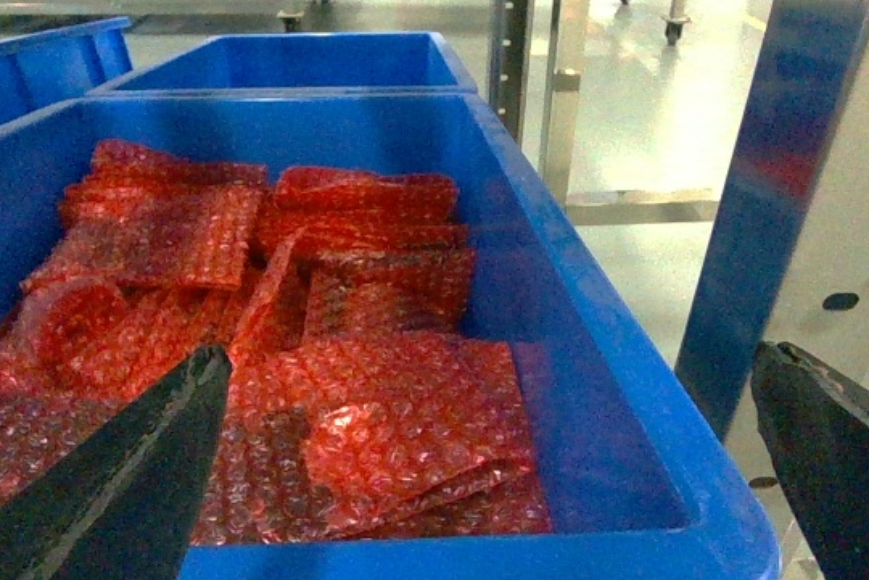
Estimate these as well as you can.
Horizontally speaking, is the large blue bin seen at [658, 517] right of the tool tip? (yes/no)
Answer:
yes
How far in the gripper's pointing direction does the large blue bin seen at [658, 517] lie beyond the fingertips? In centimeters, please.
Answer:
1.8 centimeters
